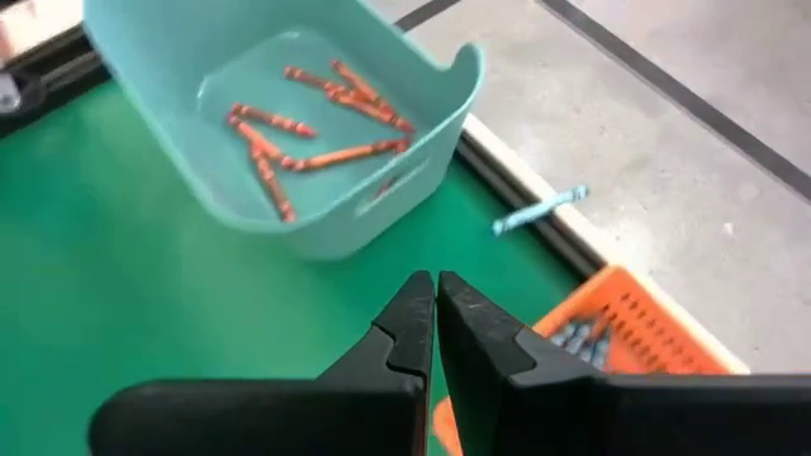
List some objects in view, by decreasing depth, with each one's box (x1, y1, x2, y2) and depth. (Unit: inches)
- orange crayon: [284, 66, 346, 91], 15.7 in
- orange crayon: [328, 90, 414, 133], 15.1 in
- orange crayon: [332, 60, 394, 114], 15.0 in
- orange crayon: [232, 103, 316, 138], 14.8 in
- teal plastic bin: [85, 0, 483, 260], 14.5 in
- orange crayon: [300, 141, 400, 171], 14.2 in
- orange crayon: [251, 146, 295, 223], 13.7 in
- light blue crayon: [492, 185, 589, 236], 12.2 in
- gray crayon: [592, 328, 611, 370], 11.1 in
- orange plastic basket: [433, 266, 732, 456], 10.5 in

